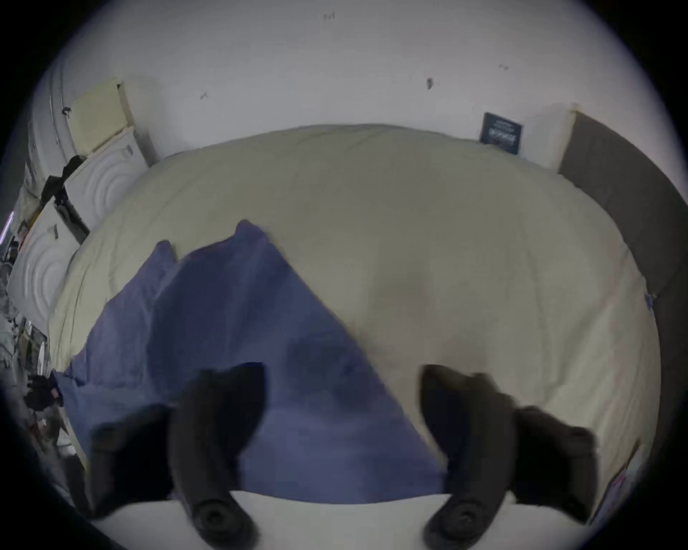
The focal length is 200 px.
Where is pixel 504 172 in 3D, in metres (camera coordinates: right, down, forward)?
(0.301, -0.194, 0.272)

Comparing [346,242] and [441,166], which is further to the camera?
[441,166]

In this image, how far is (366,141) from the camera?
1.188 ft

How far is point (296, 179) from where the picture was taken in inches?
10.74

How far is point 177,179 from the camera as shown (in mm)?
396

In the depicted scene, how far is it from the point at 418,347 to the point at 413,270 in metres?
0.064

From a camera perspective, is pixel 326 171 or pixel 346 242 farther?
pixel 326 171

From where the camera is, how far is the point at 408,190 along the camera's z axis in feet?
0.766

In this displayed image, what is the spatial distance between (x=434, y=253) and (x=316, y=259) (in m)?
0.106

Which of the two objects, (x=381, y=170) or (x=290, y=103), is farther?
(x=290, y=103)

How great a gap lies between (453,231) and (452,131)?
52.5cm

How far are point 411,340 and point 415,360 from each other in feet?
0.046

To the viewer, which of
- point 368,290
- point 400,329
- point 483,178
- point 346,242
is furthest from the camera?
point 483,178

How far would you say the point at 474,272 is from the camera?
15.6cm

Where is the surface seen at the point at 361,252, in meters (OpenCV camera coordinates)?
(0.015, -0.020, 0.178)

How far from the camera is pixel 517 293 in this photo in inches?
5.43

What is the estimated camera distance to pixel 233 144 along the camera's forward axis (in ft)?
1.664

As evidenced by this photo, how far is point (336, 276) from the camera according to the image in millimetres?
165

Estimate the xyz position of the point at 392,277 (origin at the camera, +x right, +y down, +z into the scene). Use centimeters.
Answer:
(3.8, 0.2, 16.1)

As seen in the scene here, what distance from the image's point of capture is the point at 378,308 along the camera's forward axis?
146 millimetres

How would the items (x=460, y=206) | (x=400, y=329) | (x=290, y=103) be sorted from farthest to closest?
(x=290, y=103) > (x=460, y=206) > (x=400, y=329)

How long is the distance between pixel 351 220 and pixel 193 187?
37.2cm

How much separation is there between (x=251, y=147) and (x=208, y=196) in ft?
0.823
